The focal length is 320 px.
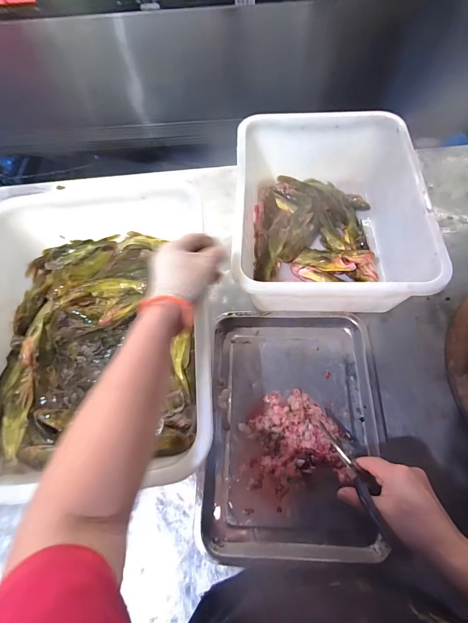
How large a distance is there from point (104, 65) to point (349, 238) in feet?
6.362

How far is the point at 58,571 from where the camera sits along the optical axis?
0.183m

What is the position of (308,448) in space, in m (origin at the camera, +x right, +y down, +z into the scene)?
(0.105, 0.193, 0.451)

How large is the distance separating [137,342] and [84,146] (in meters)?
1.934

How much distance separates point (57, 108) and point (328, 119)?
166.1cm

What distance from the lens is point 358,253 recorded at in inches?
20.86

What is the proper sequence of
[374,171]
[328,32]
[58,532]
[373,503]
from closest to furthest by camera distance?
[58,532] < [373,503] < [374,171] < [328,32]

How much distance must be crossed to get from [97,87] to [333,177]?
69.58 inches

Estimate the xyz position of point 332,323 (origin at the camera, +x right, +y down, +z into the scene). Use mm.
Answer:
(165, 21, 537)

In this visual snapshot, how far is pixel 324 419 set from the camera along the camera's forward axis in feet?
1.565

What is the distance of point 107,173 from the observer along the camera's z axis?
1903 millimetres

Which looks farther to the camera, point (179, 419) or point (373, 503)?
point (179, 419)

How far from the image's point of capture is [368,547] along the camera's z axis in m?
0.407

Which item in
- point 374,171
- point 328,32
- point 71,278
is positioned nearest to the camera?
point 71,278

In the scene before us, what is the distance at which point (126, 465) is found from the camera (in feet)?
0.882

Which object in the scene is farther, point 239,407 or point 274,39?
point 274,39

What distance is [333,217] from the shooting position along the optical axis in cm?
61.5

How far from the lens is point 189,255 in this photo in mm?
365

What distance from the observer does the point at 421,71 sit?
1261 mm

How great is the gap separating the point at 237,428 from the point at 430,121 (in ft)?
5.145

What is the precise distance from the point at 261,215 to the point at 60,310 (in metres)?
0.397

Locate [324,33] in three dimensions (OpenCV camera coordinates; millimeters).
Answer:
(334, -1023, 1175)

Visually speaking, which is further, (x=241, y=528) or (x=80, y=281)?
(x=80, y=281)
